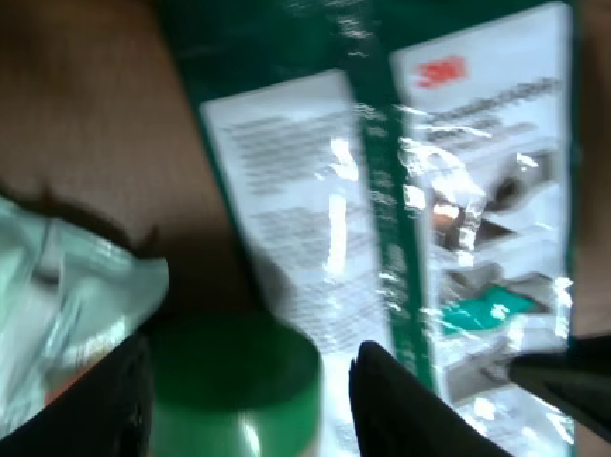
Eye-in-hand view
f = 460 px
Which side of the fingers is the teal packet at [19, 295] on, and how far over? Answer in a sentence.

To line the gripper up with the teal packet at [19, 295], it needs to move 3 in left.

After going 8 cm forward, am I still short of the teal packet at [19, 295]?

no

